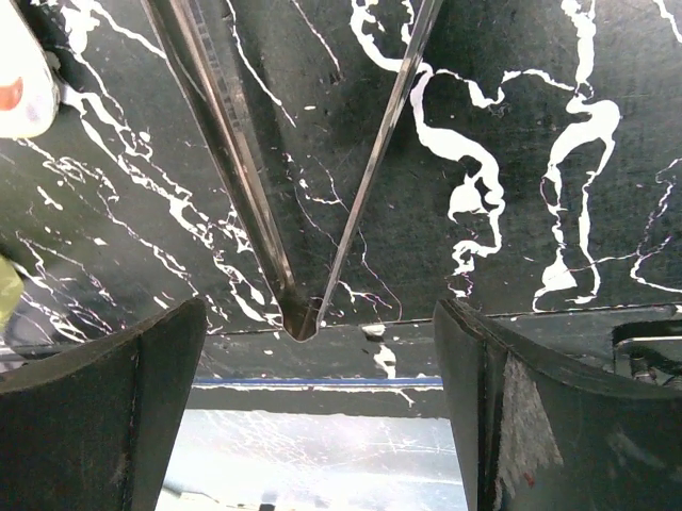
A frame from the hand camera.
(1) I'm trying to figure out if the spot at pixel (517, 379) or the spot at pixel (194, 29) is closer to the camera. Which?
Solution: The spot at pixel (517, 379)
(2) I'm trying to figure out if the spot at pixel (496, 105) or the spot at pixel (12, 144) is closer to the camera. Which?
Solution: The spot at pixel (496, 105)
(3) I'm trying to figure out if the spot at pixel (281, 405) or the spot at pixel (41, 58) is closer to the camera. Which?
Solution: The spot at pixel (41, 58)
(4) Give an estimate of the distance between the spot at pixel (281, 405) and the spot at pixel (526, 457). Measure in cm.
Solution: Approximately 31.7 cm
